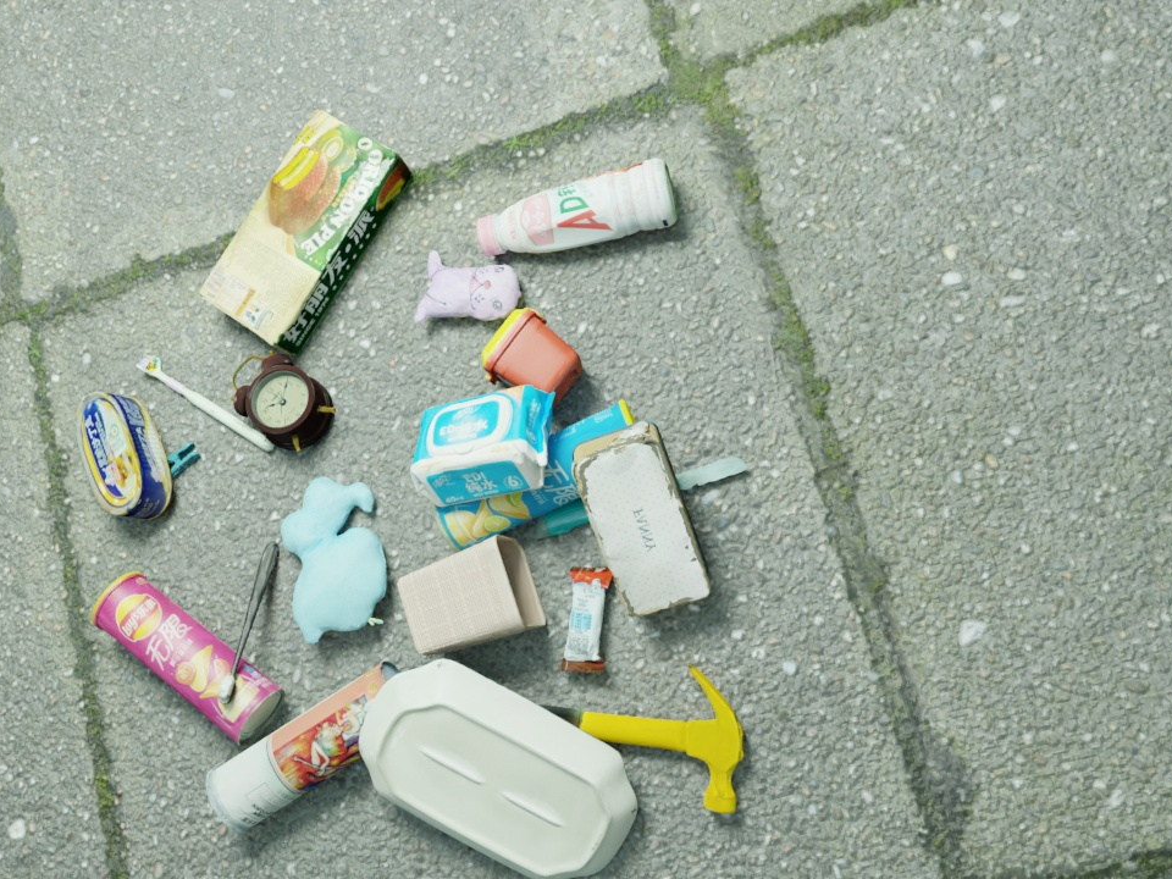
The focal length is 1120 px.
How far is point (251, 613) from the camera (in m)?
1.125
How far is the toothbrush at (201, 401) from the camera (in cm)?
122.2
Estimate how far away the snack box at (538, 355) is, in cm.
109.6
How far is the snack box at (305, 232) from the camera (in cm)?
119.7
